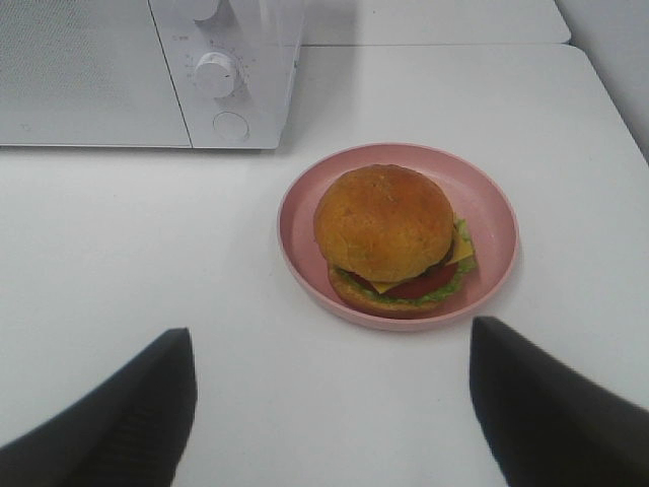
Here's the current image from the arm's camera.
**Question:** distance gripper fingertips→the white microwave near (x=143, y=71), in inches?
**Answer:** 16.8

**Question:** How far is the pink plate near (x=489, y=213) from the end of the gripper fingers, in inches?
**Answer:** 14.8

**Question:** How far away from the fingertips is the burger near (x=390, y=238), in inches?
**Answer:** 9.3

